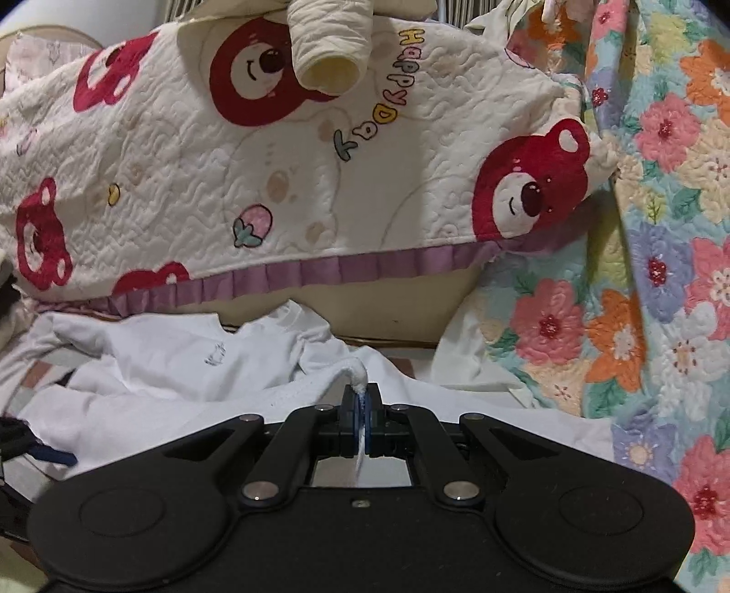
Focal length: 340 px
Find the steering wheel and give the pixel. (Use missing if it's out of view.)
missing

Judge whether the surface at (541, 169) lies more than 60 centimetres away from the camera. (yes/no)
no

What depth does the camera see the surface at (538, 90) at? In cm, please.
40.5

Does this frame include the cream quilted cover? (yes/no)
yes

